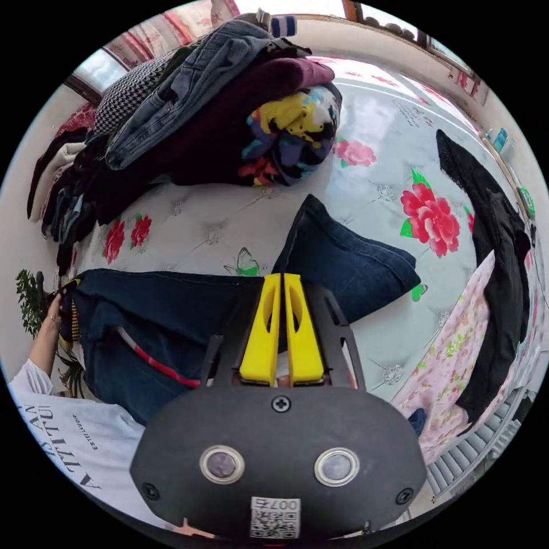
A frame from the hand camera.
Find the distance between the spot at (377, 253) and the camera.
A) 3.5 centimetres B) 16.4 centimetres C) 35.7 centimetres D) 7.5 centimetres
B)

How far away from the viewer does the spot at (335, 220) sit?
A) 27.8 centimetres B) 60.9 centimetres C) 18.8 centimetres D) 41.2 centimetres
C)

Find the distance between the spot at (390, 306) and the camera.
A) 16.3 centimetres B) 27.1 centimetres C) 5.8 centimetres D) 9.8 centimetres
A)

How far is the spot at (377, 253) from the spot at (335, 220)?
A) 4.6 centimetres B) 6.7 centimetres
B)

